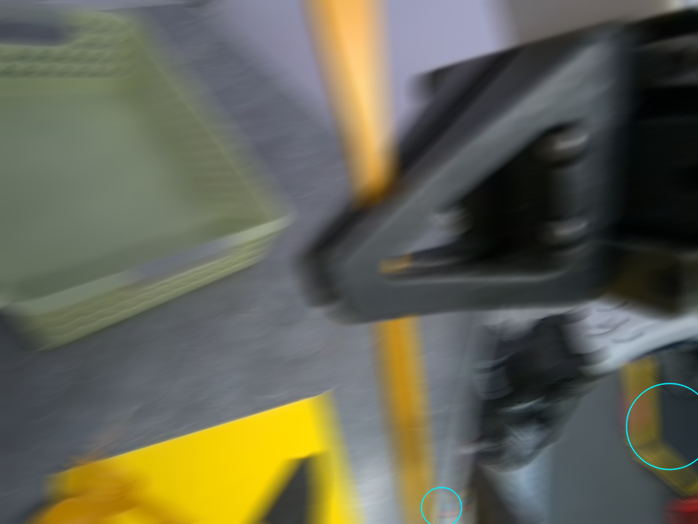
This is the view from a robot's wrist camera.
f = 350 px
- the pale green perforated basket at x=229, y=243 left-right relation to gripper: left
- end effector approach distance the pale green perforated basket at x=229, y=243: 22.5 centimetres
